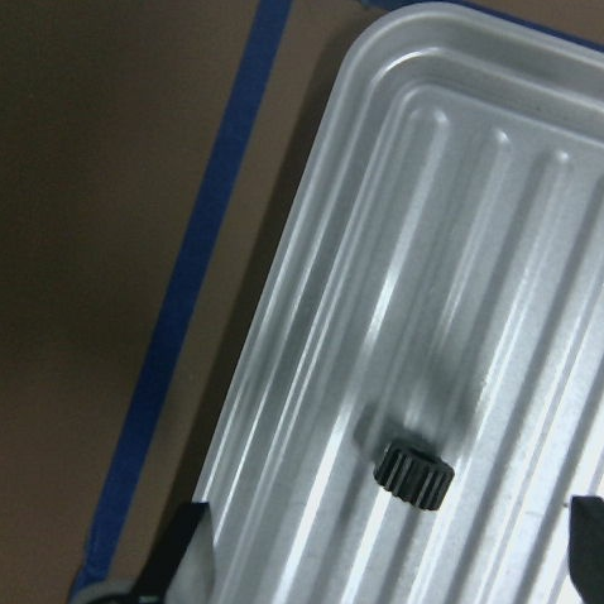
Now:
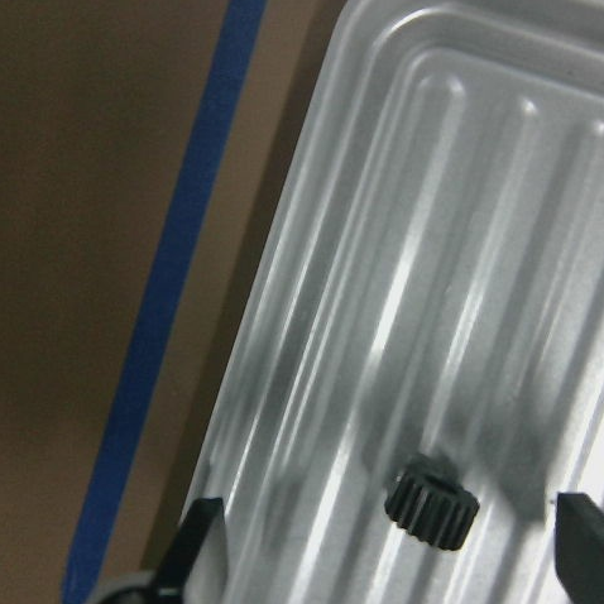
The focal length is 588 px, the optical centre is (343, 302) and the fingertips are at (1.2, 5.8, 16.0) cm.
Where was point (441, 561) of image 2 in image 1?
[421, 524]
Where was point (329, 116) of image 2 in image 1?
[333, 141]
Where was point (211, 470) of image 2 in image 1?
[224, 444]
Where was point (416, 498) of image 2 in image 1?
[401, 466]
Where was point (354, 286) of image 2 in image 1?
[351, 286]
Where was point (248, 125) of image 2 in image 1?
[262, 145]
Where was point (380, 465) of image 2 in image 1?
[371, 440]
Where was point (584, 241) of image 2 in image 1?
[547, 252]
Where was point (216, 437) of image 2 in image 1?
[229, 416]
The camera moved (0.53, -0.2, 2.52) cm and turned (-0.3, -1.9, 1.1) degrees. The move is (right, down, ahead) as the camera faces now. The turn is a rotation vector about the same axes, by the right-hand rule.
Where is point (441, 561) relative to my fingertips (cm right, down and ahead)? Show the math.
Match in image 1: (421, 524)
Lens distortion: small
Corrected for the turn = (421, 524) rotated by (0.3, 1.9, -1.1) degrees = (445, 520)
Shift in y = 520 − 561 = -41 px
Pixels from centre = 520 − 302 = 218 px
Depth = (focal length × move down − pixels from centre × move ahead) / shift = (588 × (-0.2) − 218 × 2.52) / (-41) = (-117.6 − 549.36) / (-41) = -666.96 / (-41) = 16.3 cm
Right of the camera = (x − centre x) × depth / focal length = (441 − 343) × 16.3 / 588 = 2.7 cm
Down from the camera = (y − centre y) × depth / focal length = (561 − 302) × 16.3 / 588 = 7.2 cm
Offset = (right, down, depth) − fingertips = (2.7, 7.2, 16.3) − (1.2, 5.8, 16.0) = (1.5, 1.4, 0.3) cm
If I closed now, would that point be between the fingertips? maybe
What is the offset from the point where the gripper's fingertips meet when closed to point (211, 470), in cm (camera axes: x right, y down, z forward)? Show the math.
Match in image 1: (224, 444)
Lens distortion: small
Corrected for the turn = (224, 444) rotated by (0.3, 1.9, -1.1) degrees = (247, 442)
Shift in x = 247 − 211 = 36 px
Pixels from centre = 247 − 343 = -96 px
Depth = (focal length × move right − pixels from centre × move ahead) / shift = (588 × 0.53 − (-96) × 2.52) / 36 = (311.64 − (-241.92)) / 36 = 553.56 / 36 = 15.4 cm
Right of the camera = (x − centre x) × depth / focal length = (211 − 343) × 15.4 / 588 = -3.5 cm
Down from the camera = (y − centre y) × depth / focal length = (470 − 302) × 15.4 / 588 = 4.4 cm
Offset = (right, down, depth) − fingertips = (-3.5, 4.4, 15.4) − (1.2, 5.8, 16.0) = (-4.7, -1.4, -0.6) cm
If I closed now, would that point be between the fingertips? maybe
